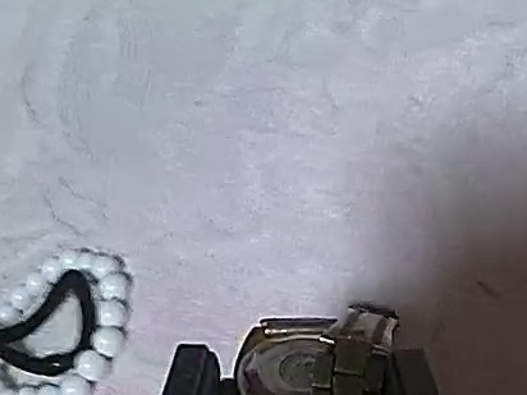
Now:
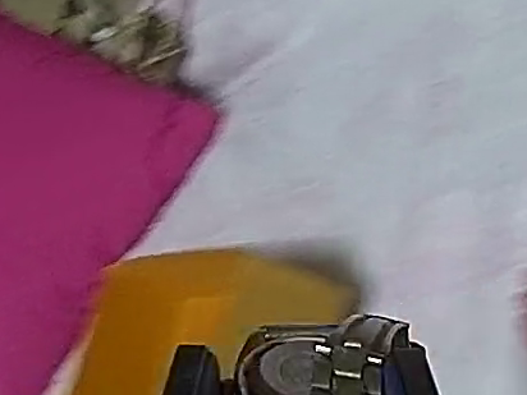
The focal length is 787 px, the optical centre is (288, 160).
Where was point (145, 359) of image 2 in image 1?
out of view
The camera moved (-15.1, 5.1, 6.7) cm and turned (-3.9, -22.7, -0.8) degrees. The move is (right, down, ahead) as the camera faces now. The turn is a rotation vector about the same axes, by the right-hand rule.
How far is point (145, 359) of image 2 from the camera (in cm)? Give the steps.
In image 1: out of view, so can't triangulate
Estimated depth ≈ 52.0 cm
